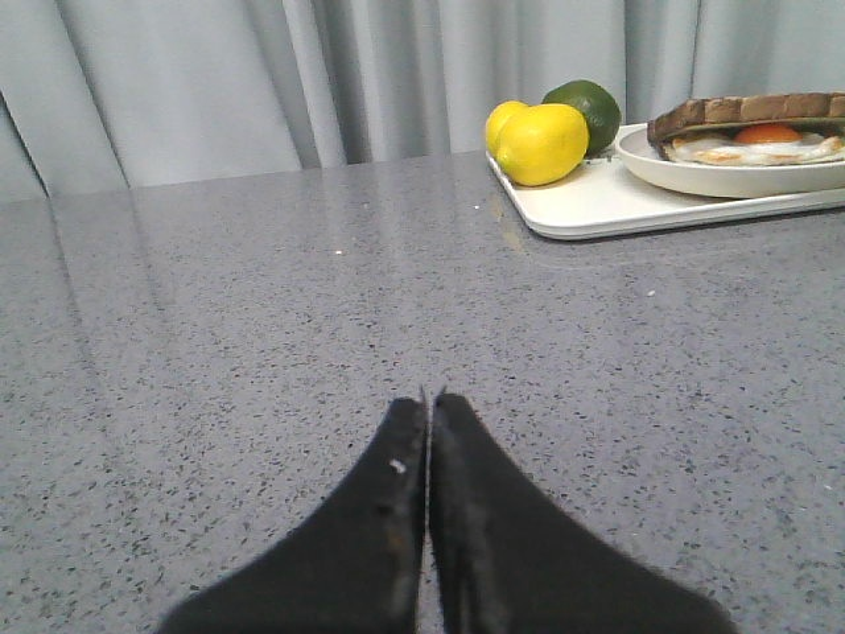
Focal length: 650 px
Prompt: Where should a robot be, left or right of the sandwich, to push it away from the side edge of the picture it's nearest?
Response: Right

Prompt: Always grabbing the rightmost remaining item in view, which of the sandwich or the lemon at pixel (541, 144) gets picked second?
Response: The lemon

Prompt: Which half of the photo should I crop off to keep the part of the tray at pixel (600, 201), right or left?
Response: Left

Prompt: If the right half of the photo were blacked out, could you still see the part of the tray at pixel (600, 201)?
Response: No

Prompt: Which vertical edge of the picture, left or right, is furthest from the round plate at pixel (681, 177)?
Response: Left

